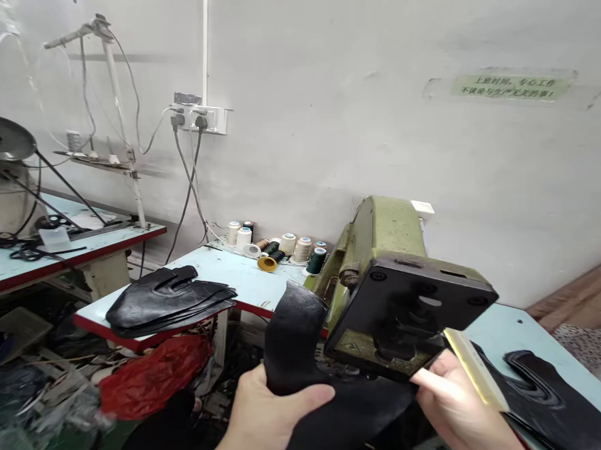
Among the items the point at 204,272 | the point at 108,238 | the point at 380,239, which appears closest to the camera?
the point at 380,239

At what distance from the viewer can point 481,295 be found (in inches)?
5.55

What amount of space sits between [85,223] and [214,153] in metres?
0.589

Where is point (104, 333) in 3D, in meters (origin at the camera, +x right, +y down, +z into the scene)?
(-0.367, 0.273, 0.366)

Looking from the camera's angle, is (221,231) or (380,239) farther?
(221,231)

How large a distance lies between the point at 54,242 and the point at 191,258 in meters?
0.354

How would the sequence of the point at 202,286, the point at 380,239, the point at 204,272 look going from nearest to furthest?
the point at 380,239
the point at 202,286
the point at 204,272

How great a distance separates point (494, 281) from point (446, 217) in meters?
0.312

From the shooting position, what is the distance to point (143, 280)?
48.6 cm

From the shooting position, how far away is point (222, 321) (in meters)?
0.747

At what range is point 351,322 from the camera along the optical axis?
18.1 centimetres

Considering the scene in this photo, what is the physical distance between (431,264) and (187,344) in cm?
111.7

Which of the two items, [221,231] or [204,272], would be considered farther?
[221,231]

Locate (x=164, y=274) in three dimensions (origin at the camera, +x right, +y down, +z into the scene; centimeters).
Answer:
(-35.7, 17.5, 52.7)

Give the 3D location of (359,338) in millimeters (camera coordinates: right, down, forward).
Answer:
(50, 131, 187)

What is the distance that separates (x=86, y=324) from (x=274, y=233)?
55.6 cm

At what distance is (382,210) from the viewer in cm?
31.2

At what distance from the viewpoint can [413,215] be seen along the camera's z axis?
0.998 ft

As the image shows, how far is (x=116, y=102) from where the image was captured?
20.74 inches

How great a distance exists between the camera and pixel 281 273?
65.6 centimetres

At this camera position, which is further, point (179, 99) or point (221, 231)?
point (221, 231)

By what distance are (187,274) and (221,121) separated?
59.2 centimetres

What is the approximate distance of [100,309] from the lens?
1.314 feet
